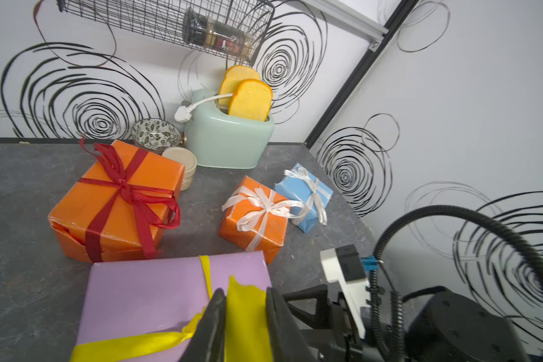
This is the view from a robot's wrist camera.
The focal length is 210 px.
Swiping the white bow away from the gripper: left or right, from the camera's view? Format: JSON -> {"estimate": "right"}
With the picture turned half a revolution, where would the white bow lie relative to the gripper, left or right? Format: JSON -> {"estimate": "left"}
